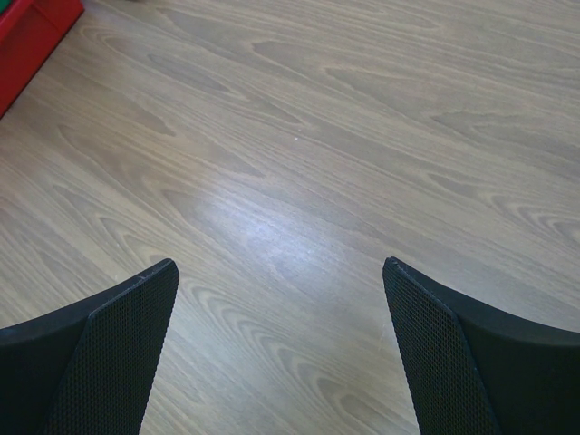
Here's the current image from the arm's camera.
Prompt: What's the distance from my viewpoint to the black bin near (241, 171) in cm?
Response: can't see any black bin

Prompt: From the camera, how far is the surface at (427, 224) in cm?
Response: about 31.9 centimetres

